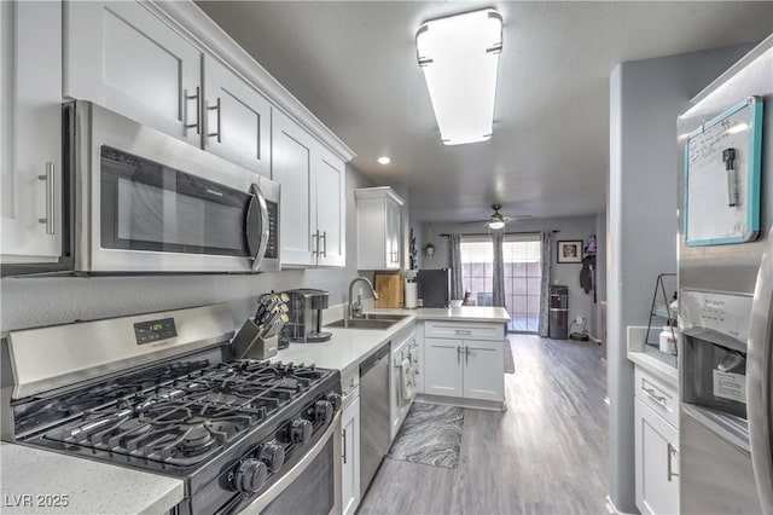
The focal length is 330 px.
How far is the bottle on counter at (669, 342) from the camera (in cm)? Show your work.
Edges: (669, 325), (668, 354)
Physical size across the view ≈ 13.5 cm
Size in the image = √((669 − 668)² + (354 − 325)²) = 29 px
Distance = focal length × physical size ÷ size in the image = 330 × 13.5 ÷ 29 = 153.6 cm
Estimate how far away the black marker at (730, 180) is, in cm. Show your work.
Edges: (728, 147), (733, 207)
Physical size across the view ≈ 14.9 cm
Size in the image = √((733 − 728)² + (207 − 147)²) = 60 px
Distance = focal length × physical size ÷ size in the image = 330 × 14.9 ÷ 60 = 82.0 cm
